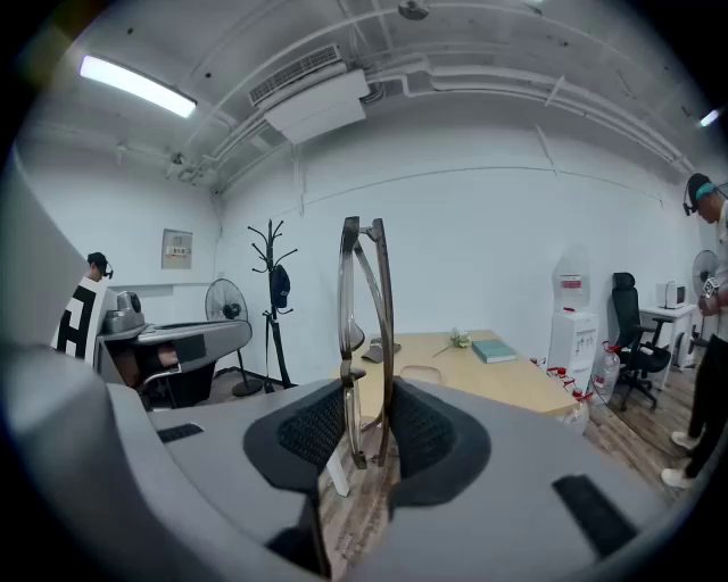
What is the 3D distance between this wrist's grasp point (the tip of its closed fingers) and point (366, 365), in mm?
907

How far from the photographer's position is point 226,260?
8.375ft

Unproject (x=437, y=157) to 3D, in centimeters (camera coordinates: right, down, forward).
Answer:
(75.1, -141.8, 147.1)

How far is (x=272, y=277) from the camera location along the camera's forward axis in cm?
124.2

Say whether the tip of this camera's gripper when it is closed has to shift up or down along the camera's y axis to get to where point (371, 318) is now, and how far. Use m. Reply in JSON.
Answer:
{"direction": "down", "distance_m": 0.220}

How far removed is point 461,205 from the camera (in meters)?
1.43

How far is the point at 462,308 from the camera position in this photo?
1.45 metres

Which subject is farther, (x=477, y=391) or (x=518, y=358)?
(x=518, y=358)

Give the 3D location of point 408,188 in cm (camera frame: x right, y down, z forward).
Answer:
(43.7, -105.8, 157.8)

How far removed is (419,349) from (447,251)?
93.1 cm

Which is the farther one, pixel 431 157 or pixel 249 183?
pixel 249 183

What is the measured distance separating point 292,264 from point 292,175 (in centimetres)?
129.2

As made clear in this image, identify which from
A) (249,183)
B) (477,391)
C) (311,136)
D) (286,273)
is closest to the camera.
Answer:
(477,391)

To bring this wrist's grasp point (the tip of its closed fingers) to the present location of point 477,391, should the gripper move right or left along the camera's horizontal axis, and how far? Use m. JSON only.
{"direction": "right", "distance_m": 0.465}

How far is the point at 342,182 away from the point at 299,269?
45.86 inches

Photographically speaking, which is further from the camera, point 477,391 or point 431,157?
point 431,157

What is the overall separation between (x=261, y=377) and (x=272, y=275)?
2.10 metres

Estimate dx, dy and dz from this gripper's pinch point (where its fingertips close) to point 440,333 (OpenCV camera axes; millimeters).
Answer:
(680, 325, 1353)

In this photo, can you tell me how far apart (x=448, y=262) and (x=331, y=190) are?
153.9cm

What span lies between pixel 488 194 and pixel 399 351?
1.66 metres

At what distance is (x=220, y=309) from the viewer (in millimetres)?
2031

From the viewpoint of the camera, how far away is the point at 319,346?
1941 mm

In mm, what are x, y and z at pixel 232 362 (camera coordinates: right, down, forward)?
(-2495, 1318, 2623)

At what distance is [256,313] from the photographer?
2.29 meters

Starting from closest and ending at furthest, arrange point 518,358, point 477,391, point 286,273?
point 477,391, point 518,358, point 286,273

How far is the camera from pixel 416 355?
3.396 ft

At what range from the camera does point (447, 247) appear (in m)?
1.48
